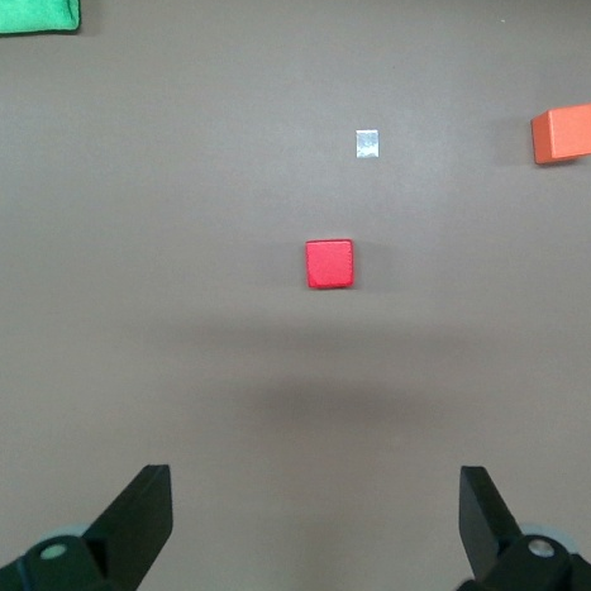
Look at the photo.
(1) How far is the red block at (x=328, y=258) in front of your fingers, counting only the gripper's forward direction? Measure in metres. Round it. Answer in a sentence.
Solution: The fingertips would come level with the red block at (x=328, y=258) after a forward move of 0.36 metres.
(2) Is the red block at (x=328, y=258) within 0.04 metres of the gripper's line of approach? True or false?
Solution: false
